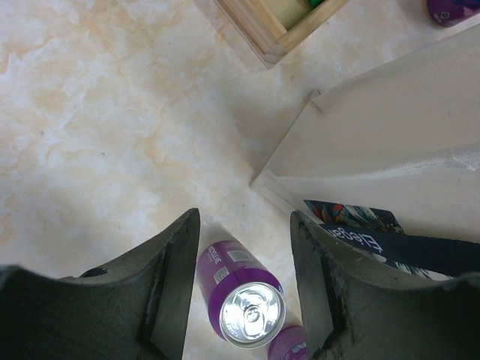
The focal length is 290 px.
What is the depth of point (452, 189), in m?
0.14
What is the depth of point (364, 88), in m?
0.27
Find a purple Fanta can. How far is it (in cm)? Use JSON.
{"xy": [447, 13], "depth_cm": 38.1}
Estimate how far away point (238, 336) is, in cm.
22.5
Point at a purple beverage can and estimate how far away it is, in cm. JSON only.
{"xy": [242, 294], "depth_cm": 22.4}
